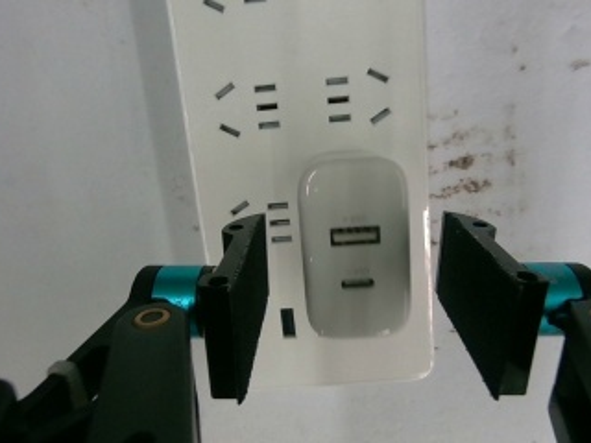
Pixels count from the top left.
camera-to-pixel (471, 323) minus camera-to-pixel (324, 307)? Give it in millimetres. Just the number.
-64

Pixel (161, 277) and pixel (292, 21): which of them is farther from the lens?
pixel (292, 21)

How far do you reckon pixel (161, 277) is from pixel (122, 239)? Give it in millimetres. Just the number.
116

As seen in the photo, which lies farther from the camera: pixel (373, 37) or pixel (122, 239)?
pixel (122, 239)

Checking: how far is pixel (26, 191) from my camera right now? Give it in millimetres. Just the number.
185

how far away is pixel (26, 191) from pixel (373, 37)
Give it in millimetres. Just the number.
164

